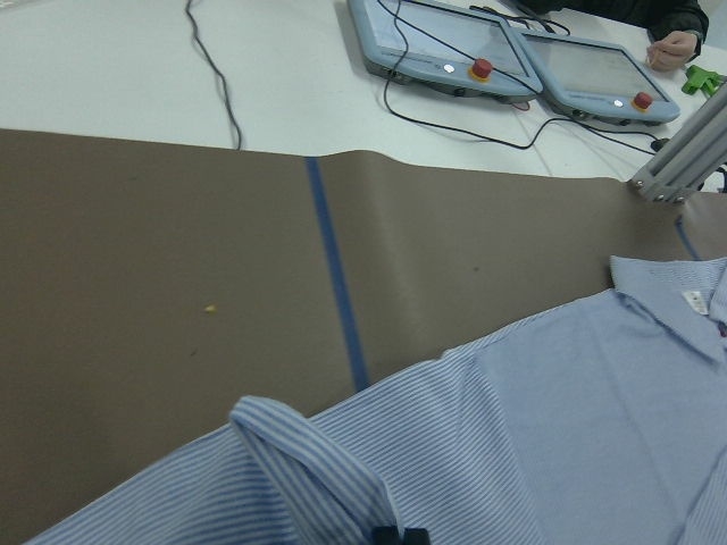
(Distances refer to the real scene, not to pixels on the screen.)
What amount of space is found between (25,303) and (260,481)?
0.170 meters

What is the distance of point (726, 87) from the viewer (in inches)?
19.37

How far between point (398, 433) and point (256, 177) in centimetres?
21.7

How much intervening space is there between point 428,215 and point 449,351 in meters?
0.133

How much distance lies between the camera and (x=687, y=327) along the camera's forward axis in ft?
1.499

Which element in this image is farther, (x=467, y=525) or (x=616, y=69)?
(x=616, y=69)

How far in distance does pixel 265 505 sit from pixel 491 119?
2.254 feet

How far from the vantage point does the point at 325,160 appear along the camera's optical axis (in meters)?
0.439

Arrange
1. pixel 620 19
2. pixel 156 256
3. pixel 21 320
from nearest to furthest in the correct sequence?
pixel 21 320, pixel 156 256, pixel 620 19

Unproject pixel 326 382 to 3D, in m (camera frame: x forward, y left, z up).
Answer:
(0.321, 0.023, -0.065)

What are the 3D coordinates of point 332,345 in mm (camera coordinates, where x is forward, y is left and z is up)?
(337, 20, -45)

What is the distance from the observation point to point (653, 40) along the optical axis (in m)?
1.220

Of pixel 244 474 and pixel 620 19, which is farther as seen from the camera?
pixel 620 19

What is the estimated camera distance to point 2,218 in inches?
12.37

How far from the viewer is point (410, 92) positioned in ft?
2.472

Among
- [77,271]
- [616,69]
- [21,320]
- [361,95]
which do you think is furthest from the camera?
[616,69]

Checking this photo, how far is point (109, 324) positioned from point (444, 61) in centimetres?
63.9

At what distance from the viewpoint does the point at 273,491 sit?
0.226 metres

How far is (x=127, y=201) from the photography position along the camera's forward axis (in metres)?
0.351

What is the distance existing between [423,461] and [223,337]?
13.8 centimetres

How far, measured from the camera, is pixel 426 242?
42.1 centimetres

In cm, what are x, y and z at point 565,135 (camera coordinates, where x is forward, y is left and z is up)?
(82.8, -31.5, 22.0)
